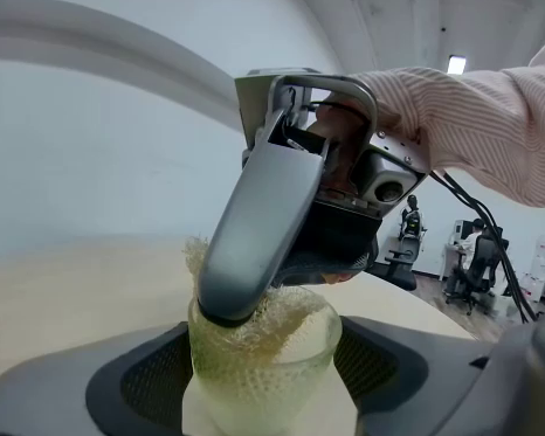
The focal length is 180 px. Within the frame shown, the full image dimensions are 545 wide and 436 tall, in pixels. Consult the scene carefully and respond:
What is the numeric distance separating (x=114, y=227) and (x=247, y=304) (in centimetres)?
65.2

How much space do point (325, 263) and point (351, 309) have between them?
0.704 ft

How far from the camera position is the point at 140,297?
201 millimetres

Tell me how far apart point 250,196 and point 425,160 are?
0.136 metres

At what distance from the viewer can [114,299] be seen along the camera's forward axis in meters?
0.175

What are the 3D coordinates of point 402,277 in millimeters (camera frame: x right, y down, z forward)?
(1079, 471, 1217)

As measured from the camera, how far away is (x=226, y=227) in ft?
0.258

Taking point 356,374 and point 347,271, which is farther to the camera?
point 347,271

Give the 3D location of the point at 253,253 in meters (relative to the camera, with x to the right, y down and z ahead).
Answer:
(-0.008, 0.015, 0.076)

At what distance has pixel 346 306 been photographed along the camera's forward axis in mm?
270

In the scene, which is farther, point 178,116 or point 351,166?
point 178,116

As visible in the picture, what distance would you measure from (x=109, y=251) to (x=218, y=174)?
0.563m

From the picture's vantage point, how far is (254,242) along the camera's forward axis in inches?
3.02

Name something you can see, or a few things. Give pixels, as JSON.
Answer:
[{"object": "clear glass cup", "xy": [260, 387]}, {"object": "yellow mesh scrubber", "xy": [275, 322]}]

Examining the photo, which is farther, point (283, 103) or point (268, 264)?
point (283, 103)

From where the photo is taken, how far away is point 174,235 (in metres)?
0.661

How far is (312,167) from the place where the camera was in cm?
8.6

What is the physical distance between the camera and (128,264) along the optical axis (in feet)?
0.975
